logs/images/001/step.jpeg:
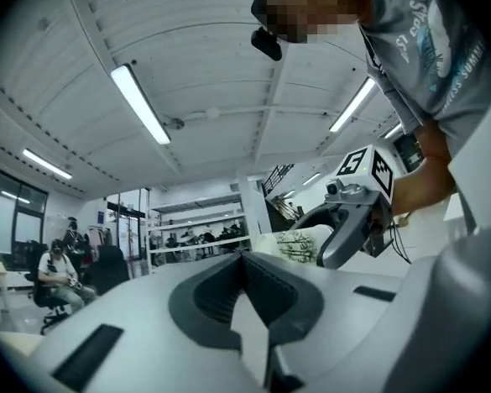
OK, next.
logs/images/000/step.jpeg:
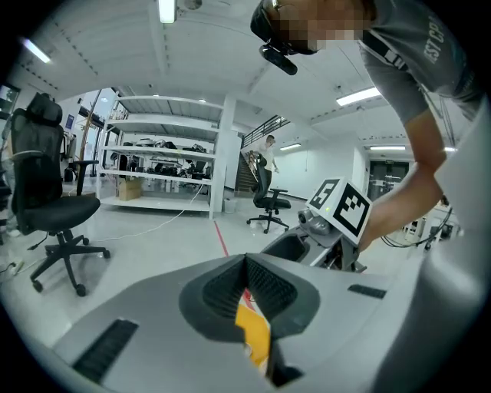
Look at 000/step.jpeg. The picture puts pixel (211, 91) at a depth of 7.0 ft.
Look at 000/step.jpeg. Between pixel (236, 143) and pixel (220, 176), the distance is 9.3 ft.
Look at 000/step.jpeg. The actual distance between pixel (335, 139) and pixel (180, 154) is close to 16.2 ft.
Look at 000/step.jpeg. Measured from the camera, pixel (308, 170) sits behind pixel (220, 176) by 7.4 ft.
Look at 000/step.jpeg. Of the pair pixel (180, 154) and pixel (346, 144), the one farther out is pixel (346, 144).
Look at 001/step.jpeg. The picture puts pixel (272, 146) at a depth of 9.9 ft.
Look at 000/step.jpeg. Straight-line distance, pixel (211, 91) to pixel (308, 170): 14.8 ft.
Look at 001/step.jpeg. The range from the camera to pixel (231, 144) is 8.6 ft.
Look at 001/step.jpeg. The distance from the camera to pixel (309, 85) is 4.7 ft.
